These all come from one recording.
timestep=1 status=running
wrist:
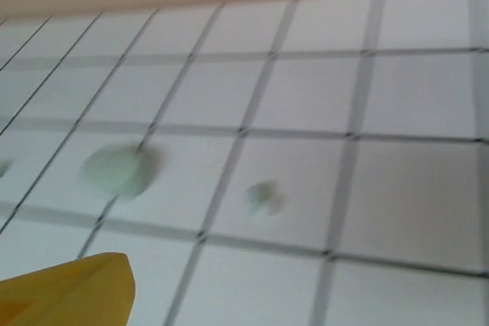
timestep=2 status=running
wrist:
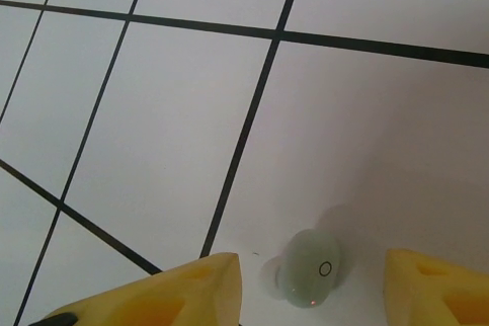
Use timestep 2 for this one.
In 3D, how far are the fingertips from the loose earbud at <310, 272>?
1.7 centimetres
